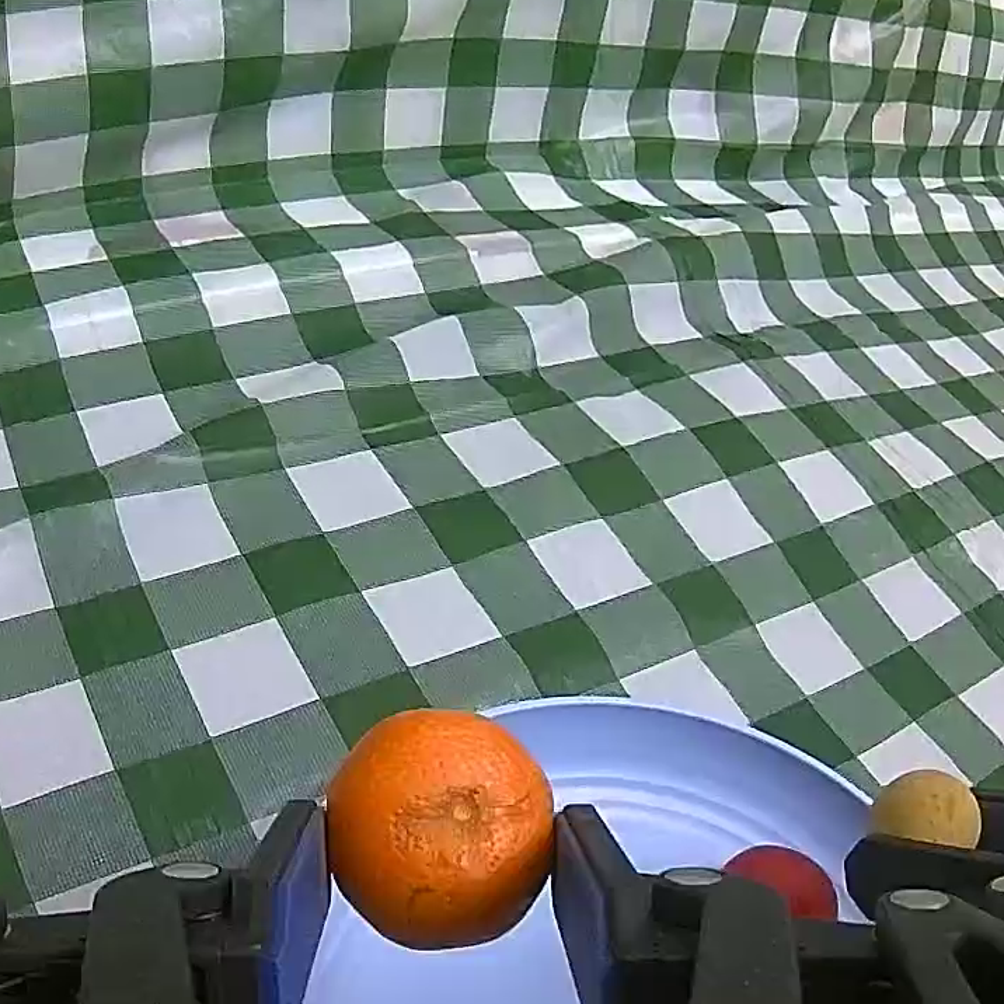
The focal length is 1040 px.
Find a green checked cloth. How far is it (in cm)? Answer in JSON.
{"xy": [119, 225], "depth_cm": 43.2}
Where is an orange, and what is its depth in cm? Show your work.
Position in the image: (439, 806)
Endpoints: (438, 710), (438, 948)
Size in the image = 948 - 710 = 238 px
Real size ≈ 3.5 cm
Distance = focal length * real size / size in the image = 1040 * 3.5 / 238 = 15.3 cm
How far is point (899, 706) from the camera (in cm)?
33.7
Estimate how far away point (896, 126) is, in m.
0.636
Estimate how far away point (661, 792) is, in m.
0.280
